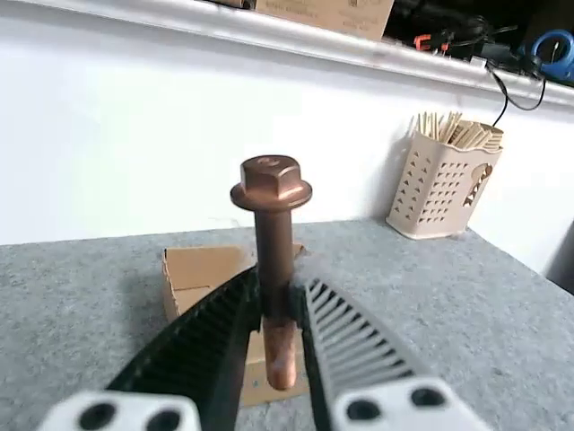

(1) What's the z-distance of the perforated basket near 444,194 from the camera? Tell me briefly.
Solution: Roughly 646 millimetres from the viewpoint.
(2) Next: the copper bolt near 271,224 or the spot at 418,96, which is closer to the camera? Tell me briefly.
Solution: Going with the copper bolt near 271,224.
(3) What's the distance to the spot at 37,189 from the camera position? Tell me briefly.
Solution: 426 millimetres or so.
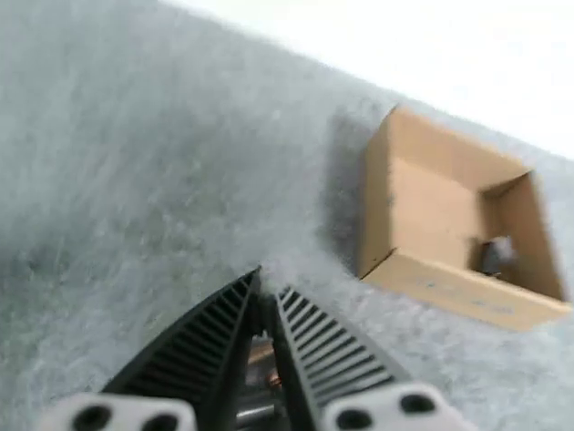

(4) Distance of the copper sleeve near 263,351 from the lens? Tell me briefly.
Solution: I'd say 251 millimetres.
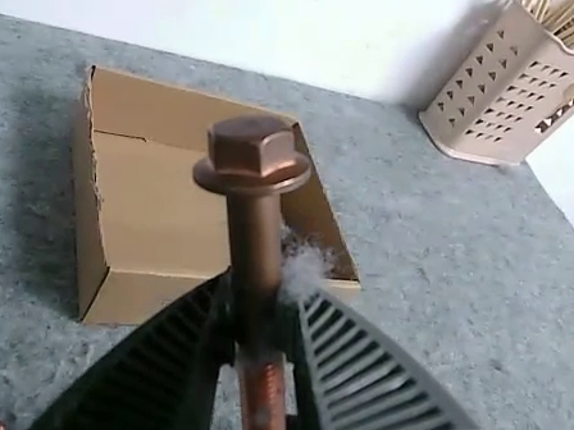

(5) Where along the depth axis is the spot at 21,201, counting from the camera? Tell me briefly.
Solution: The depth is 328 millimetres.
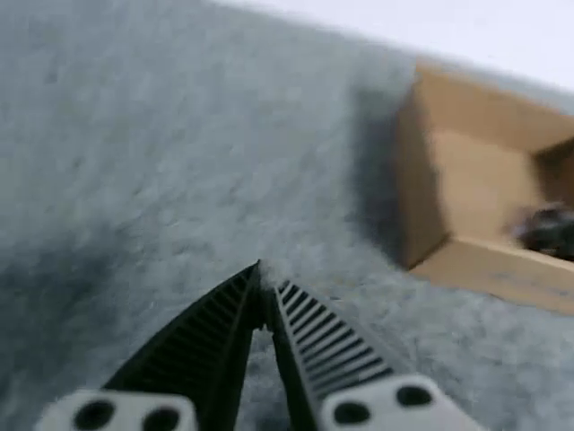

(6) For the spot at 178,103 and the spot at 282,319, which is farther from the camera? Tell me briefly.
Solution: I'd go with the spot at 178,103.
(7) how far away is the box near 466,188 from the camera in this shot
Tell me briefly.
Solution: Roughly 311 millimetres from the viewpoint.
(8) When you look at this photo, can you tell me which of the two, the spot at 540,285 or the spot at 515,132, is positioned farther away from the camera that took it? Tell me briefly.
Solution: The spot at 515,132 is the more distant one.
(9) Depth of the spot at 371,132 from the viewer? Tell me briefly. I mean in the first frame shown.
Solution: Around 608 millimetres.
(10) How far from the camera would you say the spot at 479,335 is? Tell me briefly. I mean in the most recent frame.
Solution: Somewhere near 242 millimetres.
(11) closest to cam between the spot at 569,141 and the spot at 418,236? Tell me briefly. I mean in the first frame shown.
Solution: I'd say the spot at 418,236.
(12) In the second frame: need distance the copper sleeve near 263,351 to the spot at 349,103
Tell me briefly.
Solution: 293 millimetres or so.
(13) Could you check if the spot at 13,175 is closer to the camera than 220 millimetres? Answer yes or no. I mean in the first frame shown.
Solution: no
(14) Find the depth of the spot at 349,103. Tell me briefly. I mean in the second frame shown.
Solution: 444 millimetres from the camera.
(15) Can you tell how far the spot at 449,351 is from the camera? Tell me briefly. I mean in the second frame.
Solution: Close to 306 millimetres.
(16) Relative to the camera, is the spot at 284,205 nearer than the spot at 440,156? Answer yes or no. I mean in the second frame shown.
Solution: yes
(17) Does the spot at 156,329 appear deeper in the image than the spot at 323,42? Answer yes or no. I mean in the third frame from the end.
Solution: no
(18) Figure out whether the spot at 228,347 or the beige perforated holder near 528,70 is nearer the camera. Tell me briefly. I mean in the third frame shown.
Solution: Looks like the spot at 228,347.
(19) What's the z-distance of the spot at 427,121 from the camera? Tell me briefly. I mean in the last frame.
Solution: About 273 millimetres from the camera.
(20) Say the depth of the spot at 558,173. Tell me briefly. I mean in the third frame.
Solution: It's 916 millimetres away.
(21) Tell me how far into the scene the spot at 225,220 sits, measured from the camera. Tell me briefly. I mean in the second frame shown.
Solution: Somewhere near 305 millimetres.
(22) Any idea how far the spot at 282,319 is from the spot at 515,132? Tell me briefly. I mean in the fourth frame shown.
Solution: Roughly 315 millimetres.
